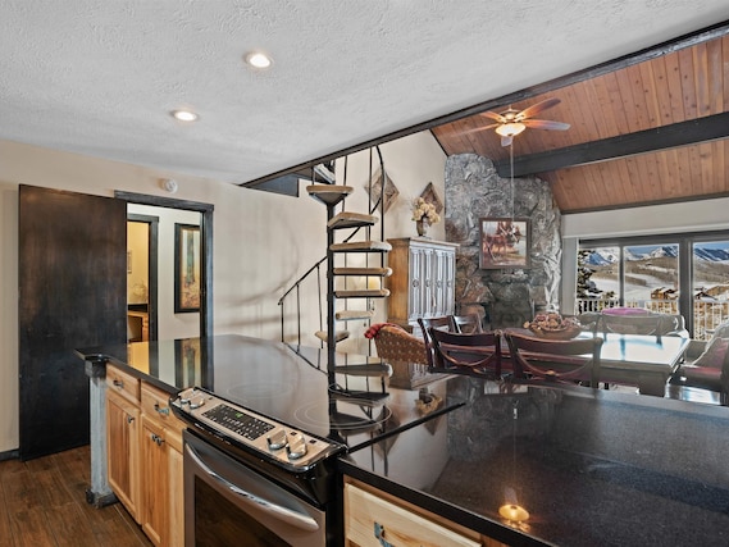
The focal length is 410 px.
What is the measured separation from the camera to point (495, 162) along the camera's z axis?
772 cm

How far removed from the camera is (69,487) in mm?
2644

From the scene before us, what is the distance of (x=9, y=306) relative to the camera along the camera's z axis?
312cm

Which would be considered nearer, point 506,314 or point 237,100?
point 237,100

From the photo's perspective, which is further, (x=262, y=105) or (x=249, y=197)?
(x=249, y=197)

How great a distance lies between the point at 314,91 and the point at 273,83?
0.23 meters

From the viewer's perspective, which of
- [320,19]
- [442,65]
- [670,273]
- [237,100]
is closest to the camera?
[320,19]

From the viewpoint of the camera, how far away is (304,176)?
4.82m

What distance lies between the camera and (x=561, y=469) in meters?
0.90

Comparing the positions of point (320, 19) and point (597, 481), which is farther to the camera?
point (320, 19)

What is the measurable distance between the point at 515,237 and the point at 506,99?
5366 millimetres

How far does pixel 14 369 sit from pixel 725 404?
5117mm

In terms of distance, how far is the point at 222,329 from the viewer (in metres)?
4.38

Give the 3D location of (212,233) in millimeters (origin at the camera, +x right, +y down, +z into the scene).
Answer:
(-1572, -409, 4247)

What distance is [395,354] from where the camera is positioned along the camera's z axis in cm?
384

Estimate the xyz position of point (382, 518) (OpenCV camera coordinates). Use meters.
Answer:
(0.04, 0.53, 0.90)

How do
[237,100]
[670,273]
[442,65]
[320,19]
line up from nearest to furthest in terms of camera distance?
[320,19]
[442,65]
[237,100]
[670,273]

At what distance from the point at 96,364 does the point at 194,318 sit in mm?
2954

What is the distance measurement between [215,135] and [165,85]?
0.76 metres

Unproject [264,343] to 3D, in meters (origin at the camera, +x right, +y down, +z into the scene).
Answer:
(-0.68, 0.48, 2.82)

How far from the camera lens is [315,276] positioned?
519cm

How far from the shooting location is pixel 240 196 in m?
4.48

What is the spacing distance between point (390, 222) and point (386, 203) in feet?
1.01
